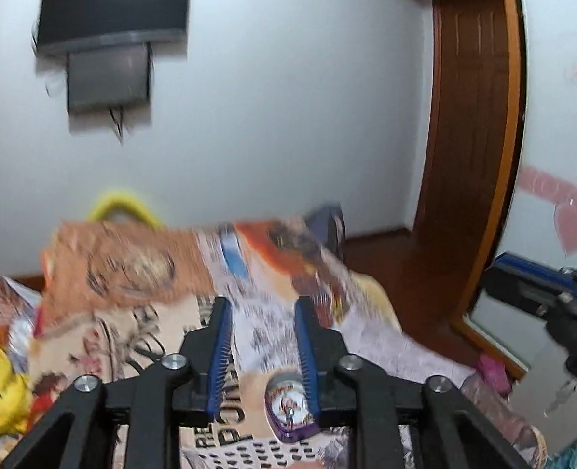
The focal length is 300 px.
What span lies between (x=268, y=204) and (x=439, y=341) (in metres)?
1.211

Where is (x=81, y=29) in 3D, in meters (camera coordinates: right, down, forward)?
(-0.893, -0.919, 0.830)

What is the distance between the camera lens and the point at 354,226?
2116 mm

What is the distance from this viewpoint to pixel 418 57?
1798mm

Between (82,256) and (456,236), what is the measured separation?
2.155 meters

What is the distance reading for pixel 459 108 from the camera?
1.689m

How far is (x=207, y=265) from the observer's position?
0.761 m

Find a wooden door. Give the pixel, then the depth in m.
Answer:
(474, 113), 1.585 m

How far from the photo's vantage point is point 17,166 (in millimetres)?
963

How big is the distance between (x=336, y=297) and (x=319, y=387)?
22.18 inches

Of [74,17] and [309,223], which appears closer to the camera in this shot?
[74,17]

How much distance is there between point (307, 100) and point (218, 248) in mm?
1116

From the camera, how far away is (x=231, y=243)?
878mm

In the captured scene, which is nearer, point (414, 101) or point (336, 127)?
point (336, 127)

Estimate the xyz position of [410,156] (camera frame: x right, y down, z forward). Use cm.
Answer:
(96.4, -60.1, 212.6)

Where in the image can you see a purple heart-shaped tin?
(287, 407)

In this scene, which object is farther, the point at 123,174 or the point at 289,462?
the point at 123,174

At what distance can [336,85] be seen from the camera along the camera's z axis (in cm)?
160.7

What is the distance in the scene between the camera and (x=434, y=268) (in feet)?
6.367

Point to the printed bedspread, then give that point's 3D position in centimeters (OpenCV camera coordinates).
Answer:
[147,277], at (-31.9, 10.0, 61.8)
